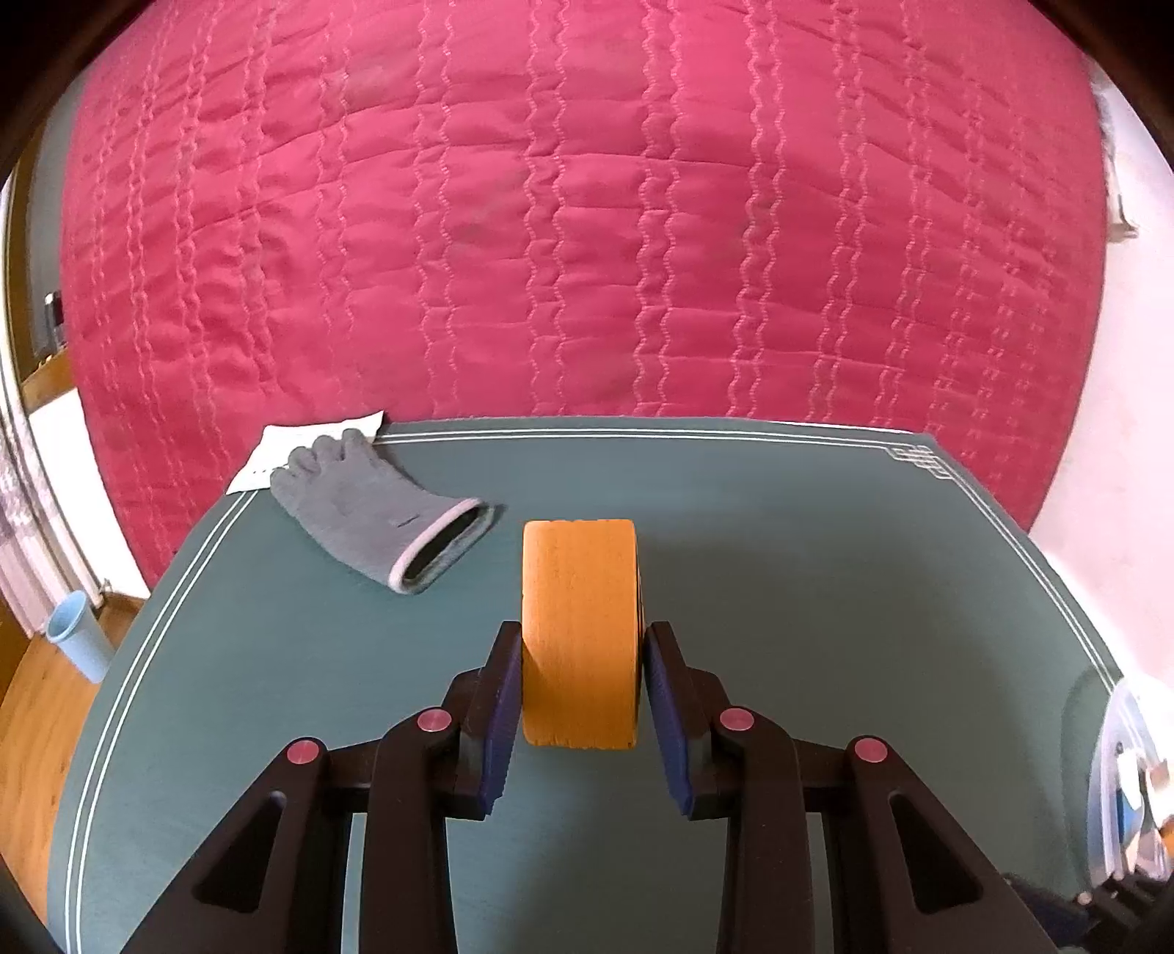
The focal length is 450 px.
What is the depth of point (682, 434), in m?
0.409
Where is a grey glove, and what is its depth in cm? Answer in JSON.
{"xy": [393, 531], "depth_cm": 26.5}
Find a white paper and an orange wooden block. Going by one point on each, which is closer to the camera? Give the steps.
White paper: at (279, 442), depth ≈ 36.9 cm
Orange wooden block: at (580, 581), depth ≈ 10.9 cm
Compare the depths: 10.9 < 36.9
Closer to the camera: orange wooden block
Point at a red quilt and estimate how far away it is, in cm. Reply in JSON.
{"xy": [800, 210], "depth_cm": 32.2}
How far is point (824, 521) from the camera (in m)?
0.309
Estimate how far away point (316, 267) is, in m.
0.320
